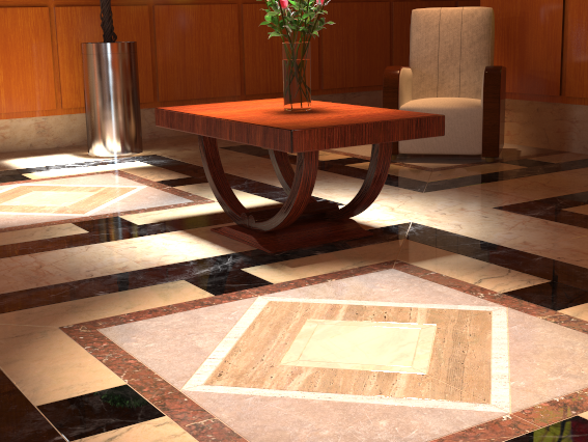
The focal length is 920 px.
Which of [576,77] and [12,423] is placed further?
[576,77]

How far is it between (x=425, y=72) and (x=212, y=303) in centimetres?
356

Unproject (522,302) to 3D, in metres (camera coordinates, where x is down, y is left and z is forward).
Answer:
(0.27, -0.74, 3.01)

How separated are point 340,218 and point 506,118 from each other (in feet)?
10.0

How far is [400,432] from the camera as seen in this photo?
209cm

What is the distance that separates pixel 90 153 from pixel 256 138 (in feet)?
10.9

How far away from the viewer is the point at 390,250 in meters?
3.70

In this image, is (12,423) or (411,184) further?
(411,184)

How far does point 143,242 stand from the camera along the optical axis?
393 centimetres

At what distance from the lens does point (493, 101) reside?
569 cm

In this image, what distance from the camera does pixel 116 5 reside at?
7.04 m

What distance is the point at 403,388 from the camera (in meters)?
2.33

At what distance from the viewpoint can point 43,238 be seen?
4.05m

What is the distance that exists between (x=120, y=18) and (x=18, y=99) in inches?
40.0

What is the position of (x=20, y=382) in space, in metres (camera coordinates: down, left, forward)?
(0.43, 0.72, 2.42)

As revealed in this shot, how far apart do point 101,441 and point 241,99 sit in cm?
591

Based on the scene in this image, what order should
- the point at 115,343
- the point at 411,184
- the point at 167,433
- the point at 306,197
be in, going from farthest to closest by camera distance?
the point at 411,184, the point at 306,197, the point at 115,343, the point at 167,433

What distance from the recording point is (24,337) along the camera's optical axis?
9.07ft

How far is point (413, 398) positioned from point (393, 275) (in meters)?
1.10

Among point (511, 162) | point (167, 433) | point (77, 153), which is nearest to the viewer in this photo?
point (167, 433)

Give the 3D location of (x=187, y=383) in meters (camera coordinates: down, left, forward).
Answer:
(0.42, 0.28, 2.39)

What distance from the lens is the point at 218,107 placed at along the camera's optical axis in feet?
13.7

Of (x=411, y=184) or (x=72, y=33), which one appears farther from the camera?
(x=72, y=33)
